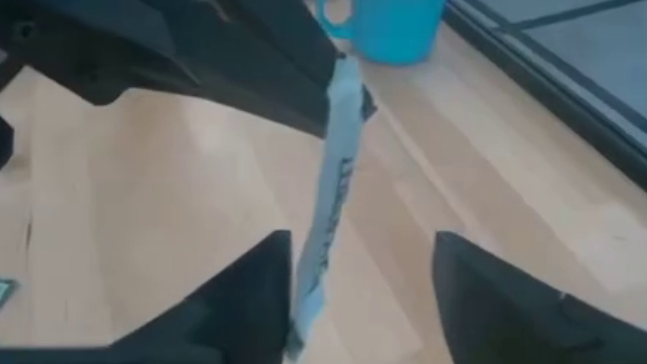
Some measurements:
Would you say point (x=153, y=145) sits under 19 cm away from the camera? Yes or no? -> No
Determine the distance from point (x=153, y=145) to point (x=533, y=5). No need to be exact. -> 255 cm
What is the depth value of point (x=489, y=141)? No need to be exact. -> 45 cm
